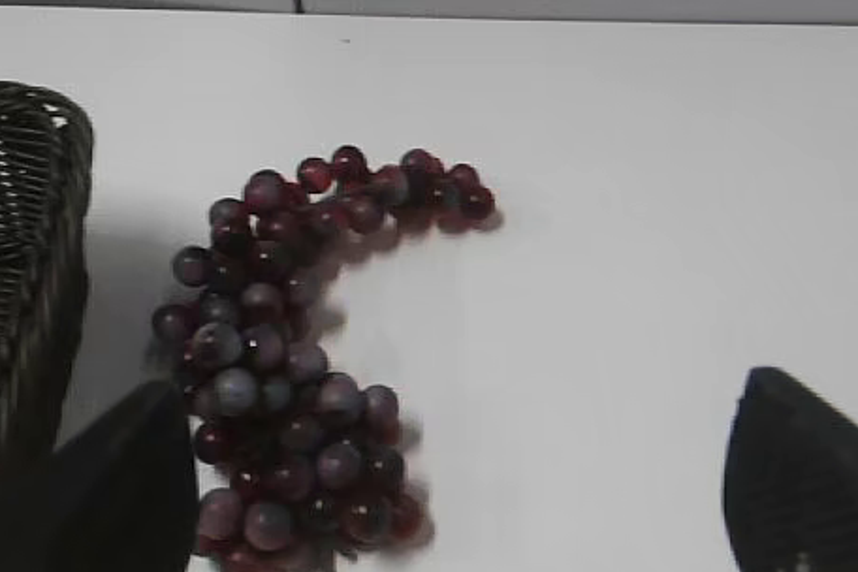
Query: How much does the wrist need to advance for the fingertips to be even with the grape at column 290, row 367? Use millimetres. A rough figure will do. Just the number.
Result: 214
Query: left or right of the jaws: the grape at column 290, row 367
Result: left
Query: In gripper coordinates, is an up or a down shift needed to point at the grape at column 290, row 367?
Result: down
